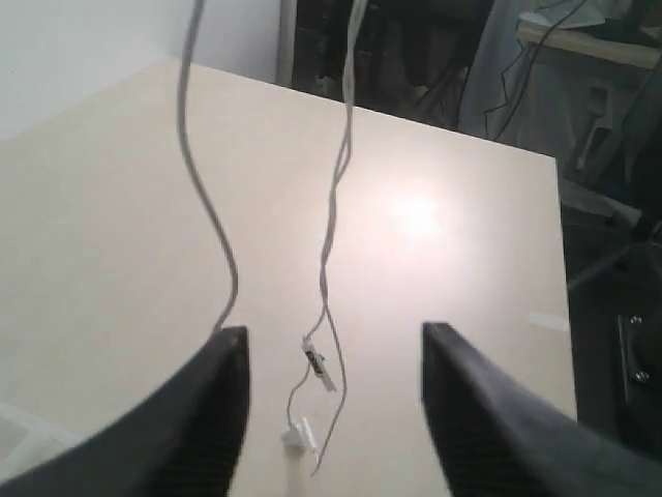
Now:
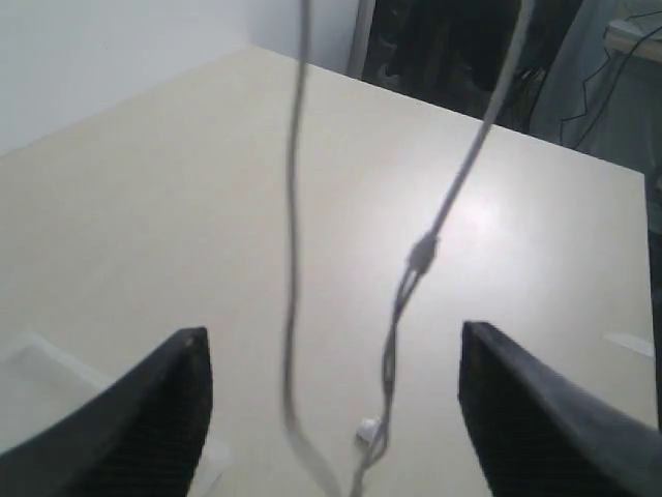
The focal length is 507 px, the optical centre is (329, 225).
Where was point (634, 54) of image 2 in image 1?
[544, 44]
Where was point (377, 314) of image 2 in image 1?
[309, 319]
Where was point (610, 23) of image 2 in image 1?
[521, 15]
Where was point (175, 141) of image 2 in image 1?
[93, 163]
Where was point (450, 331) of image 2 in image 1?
[381, 328]
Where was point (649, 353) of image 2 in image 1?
[565, 329]
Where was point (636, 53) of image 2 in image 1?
[546, 43]
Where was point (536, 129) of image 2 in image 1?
[464, 121]
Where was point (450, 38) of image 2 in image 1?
[376, 38]
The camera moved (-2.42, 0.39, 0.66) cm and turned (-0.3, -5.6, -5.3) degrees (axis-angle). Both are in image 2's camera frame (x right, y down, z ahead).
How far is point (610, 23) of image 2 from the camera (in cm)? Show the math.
Match in image 1: (521, 15)
Lens distortion: small
With the camera's turn undone = (521, 15) rotated by (0.3, 5.6, 5.3) degrees = (600, 24)
Parallax in x = 600 − 610 = -10 px
Pixels from centre = 600 − 329 = 271 px
Depth = (focal length × move right − pixels from centre × move ahead) / parallax = (507 × (-2.42) − 271 × 0.66) / (-10) = (-1226.94 − 178.86) / (-10) = -1405.8 / (-10) = 140.6 cm
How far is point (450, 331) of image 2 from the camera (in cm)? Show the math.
Match in image 1: (381, 328)
Lens distortion: small
With the camera's turn undone = (381, 328) rotated by (0.3, 5.6, 5.3) degrees = (422, 333)
Parallax in x = 422 − 450 = -28 px
Pixels from centre = 422 − 329 = 93 px
Depth = (focal length × move right − pixels from centre × move ahead) / parallax = (507 × (-2.42) − 93 × 0.66) / (-28) = (-1226.94 − 61.38) / (-28) = -1288.32 / (-28) = 46.0 cm
